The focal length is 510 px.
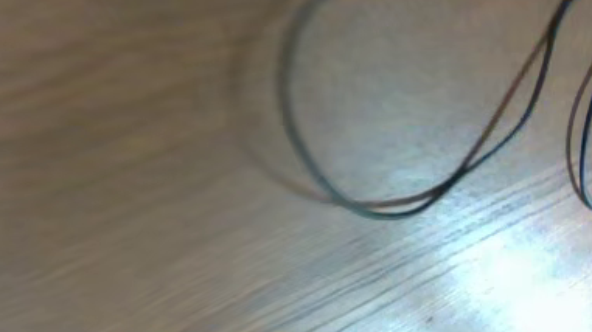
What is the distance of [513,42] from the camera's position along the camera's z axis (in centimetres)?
31.8

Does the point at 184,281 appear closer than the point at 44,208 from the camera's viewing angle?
No

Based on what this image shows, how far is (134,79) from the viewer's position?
0.742 ft

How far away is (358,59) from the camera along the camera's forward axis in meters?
0.273

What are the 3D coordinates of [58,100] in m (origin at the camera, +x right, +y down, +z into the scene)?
(-0.101, -0.028, 0.214)

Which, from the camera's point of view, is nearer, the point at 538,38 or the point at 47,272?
the point at 47,272

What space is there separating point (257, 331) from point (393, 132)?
0.134 meters

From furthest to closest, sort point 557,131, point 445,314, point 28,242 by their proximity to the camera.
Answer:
point 557,131 > point 445,314 > point 28,242

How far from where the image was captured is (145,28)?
0.741 feet

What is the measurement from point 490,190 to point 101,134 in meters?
0.235

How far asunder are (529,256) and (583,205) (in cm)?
6.0

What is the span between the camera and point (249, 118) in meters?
0.251

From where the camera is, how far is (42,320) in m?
0.220

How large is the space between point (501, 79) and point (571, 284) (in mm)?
171

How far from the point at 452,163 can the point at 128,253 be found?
19.4 centimetres

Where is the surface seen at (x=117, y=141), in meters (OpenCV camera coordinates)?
(-0.080, -0.011, 0.226)

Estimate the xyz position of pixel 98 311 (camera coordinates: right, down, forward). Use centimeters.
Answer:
(-9.3, 6.8, 23.0)

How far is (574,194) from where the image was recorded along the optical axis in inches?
14.19

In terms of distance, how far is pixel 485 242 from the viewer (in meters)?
0.329

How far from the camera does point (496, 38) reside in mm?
311

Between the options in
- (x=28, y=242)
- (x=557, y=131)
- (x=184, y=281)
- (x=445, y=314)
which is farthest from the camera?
(x=557, y=131)

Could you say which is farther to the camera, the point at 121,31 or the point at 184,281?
the point at 184,281

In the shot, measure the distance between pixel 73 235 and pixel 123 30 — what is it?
3.67 inches
